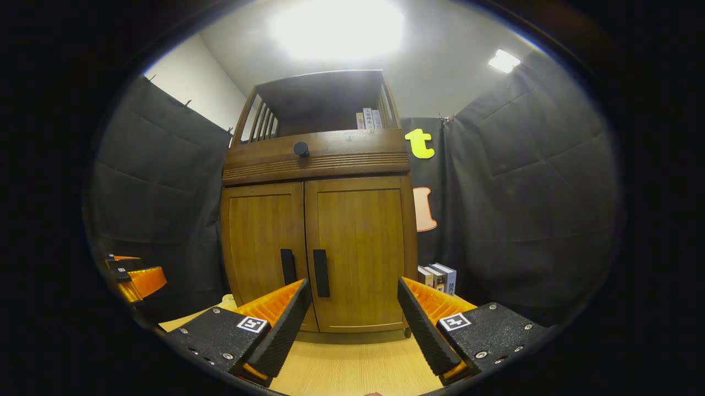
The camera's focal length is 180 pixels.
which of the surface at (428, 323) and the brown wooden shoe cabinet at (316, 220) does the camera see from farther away the brown wooden shoe cabinet at (316, 220)
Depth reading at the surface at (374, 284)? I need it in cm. around 29.7 cm
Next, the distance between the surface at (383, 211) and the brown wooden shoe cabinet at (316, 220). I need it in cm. around 12.2 cm
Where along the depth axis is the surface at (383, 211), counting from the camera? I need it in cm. around 31.5 cm
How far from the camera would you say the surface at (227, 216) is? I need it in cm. around 29.8 cm
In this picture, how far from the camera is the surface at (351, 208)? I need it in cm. around 31.7 cm
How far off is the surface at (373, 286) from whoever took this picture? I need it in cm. around 29.6 cm
